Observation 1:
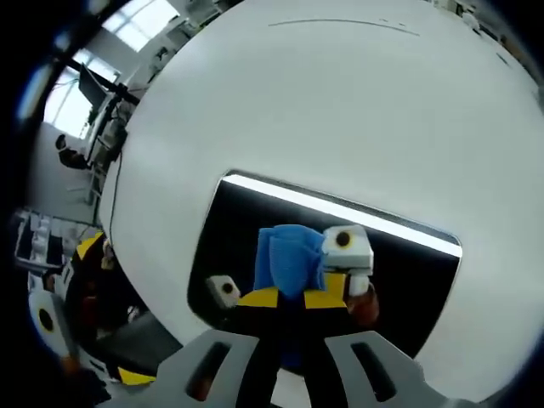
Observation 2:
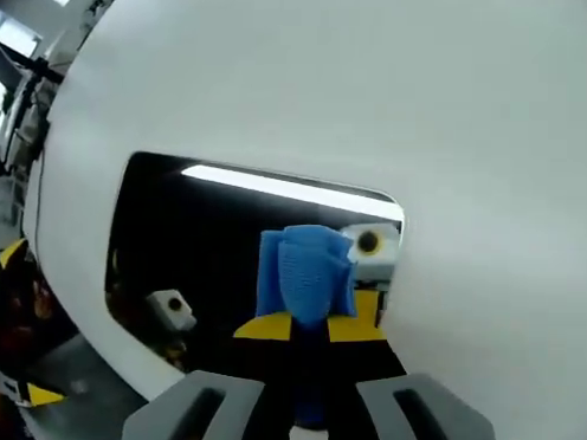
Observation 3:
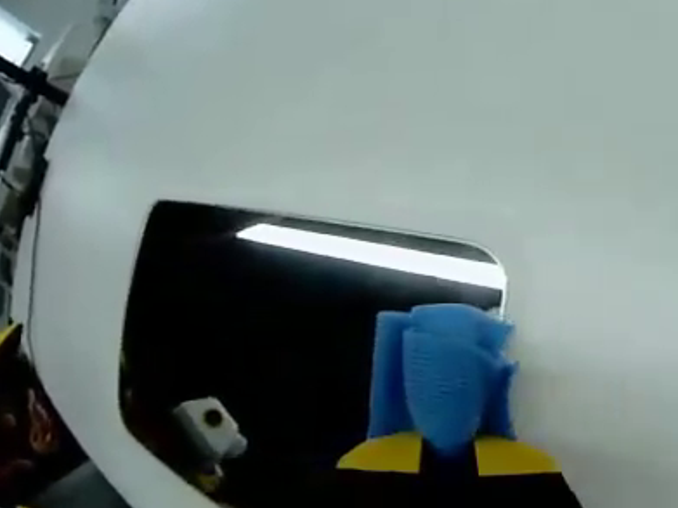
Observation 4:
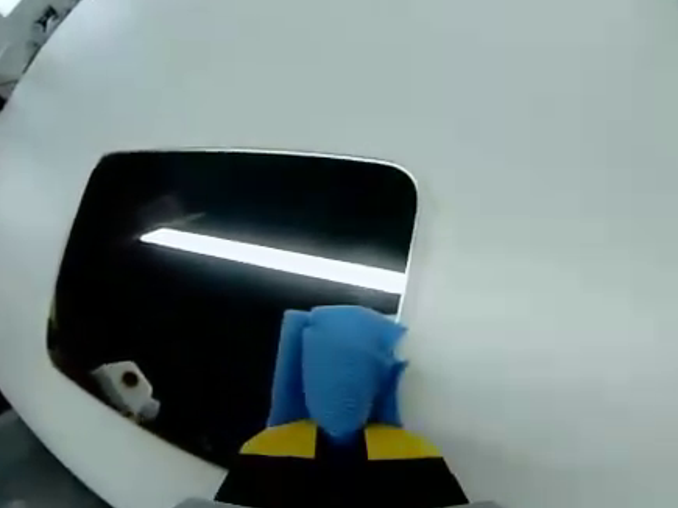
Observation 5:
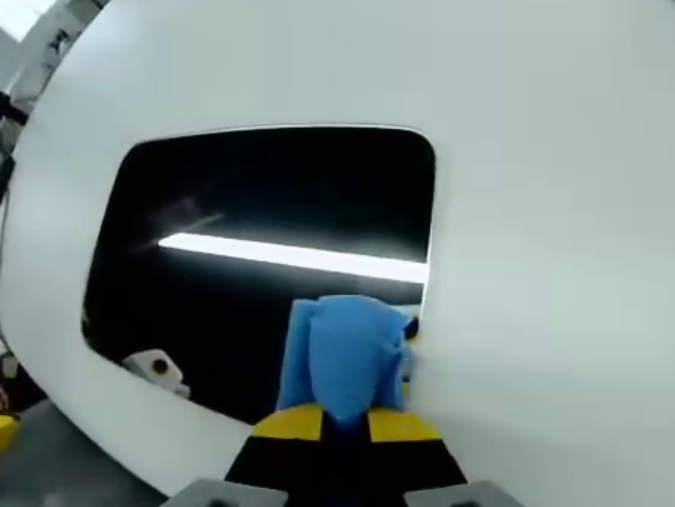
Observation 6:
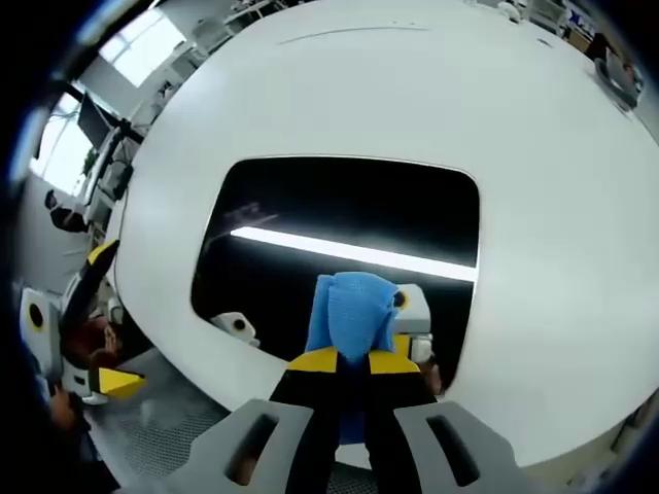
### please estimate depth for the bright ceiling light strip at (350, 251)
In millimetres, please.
approx. 142 mm

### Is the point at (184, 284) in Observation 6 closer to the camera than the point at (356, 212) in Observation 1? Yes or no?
no

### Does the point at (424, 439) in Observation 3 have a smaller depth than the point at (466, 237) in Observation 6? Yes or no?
yes

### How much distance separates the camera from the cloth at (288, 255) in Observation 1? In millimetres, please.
approx. 104 mm

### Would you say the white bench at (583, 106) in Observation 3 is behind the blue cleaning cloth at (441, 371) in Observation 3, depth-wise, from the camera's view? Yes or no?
yes

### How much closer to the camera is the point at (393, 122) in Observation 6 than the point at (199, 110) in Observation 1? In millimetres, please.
52 mm

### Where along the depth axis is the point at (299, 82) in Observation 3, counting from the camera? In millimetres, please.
approx. 201 mm

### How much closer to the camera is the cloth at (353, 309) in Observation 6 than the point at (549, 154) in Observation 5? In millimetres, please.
34 mm

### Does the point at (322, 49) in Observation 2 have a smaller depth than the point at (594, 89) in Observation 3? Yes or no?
no

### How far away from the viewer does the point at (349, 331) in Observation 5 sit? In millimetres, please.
approx. 104 mm

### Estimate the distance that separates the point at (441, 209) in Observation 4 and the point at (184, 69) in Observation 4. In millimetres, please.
approx. 215 mm

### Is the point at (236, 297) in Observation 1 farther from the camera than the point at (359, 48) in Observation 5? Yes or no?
no

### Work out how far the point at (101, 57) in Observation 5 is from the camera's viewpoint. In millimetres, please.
approx. 304 mm

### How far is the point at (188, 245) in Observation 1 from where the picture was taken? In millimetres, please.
approx. 176 mm

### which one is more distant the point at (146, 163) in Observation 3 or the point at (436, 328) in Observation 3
the point at (146, 163) in Observation 3

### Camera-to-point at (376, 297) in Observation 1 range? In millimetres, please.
approx. 107 mm

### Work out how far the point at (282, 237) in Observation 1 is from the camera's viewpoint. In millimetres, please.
approx. 109 mm

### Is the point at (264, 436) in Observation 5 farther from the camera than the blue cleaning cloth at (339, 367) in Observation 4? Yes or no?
no

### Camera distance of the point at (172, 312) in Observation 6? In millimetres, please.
approx. 180 mm

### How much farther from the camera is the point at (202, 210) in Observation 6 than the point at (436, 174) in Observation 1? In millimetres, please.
88 mm

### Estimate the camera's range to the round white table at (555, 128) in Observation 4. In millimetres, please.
approx. 146 mm

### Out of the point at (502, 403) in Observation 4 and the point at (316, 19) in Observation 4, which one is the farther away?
the point at (316, 19) in Observation 4

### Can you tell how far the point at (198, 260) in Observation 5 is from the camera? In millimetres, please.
approx. 159 mm

